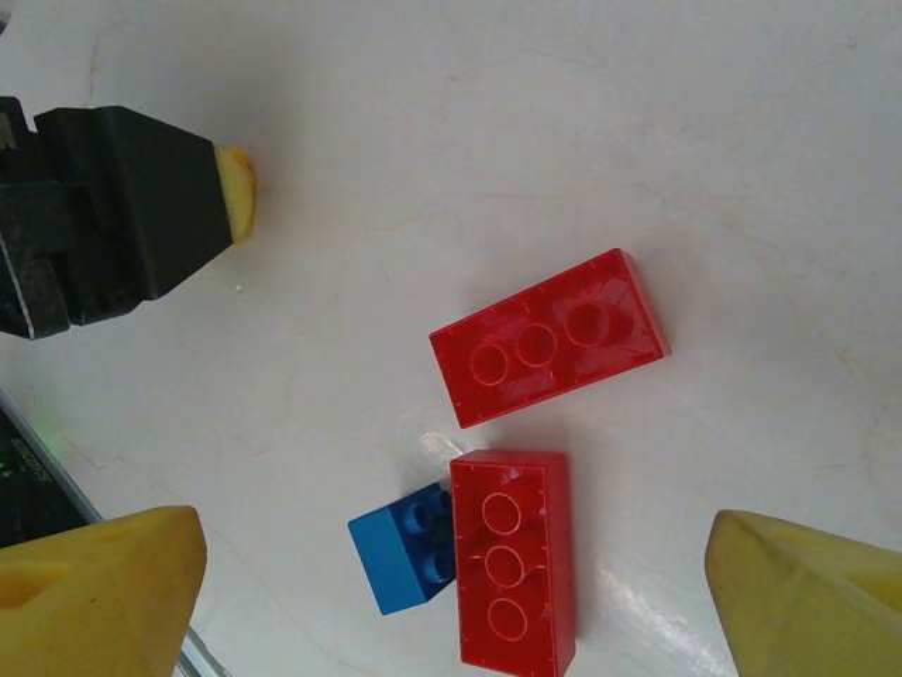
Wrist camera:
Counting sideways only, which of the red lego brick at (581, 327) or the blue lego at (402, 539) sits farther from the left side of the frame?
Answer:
the red lego brick
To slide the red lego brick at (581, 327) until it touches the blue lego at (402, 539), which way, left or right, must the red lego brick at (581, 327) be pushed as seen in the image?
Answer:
left
